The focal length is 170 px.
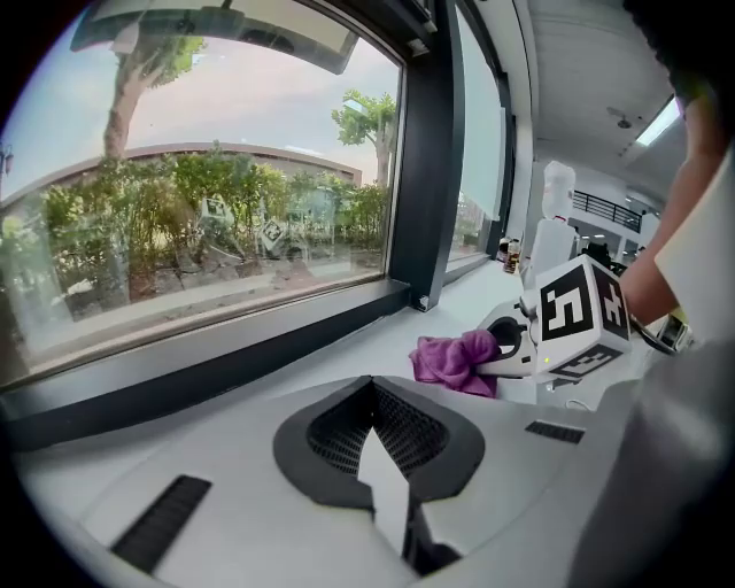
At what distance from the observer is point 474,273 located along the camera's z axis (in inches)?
32.01

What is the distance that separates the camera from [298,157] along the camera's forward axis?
8.47 inches

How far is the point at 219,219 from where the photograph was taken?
17.3 centimetres

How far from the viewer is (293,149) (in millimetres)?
206

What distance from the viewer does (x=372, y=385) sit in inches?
3.78

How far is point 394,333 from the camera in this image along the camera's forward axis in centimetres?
30.4

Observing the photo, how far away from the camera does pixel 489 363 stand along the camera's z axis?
0.181 metres

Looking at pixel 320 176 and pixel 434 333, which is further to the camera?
pixel 434 333

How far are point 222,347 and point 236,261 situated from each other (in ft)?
0.389

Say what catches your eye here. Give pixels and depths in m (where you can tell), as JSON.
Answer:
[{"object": "cloth", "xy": [449, 360], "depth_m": 0.200}, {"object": "dark upright window post", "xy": [427, 161]}]

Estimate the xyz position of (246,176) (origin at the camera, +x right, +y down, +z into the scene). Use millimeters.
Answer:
(-164, -155, 177)

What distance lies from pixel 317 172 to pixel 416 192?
0.199m

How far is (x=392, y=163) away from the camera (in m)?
0.341

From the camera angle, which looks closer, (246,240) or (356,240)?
(246,240)

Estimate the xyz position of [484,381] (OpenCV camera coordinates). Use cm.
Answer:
(15.0, 11.8, 18.8)

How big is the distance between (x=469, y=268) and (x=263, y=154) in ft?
2.999

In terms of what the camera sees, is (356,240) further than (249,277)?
Yes

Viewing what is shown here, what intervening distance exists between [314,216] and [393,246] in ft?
0.654
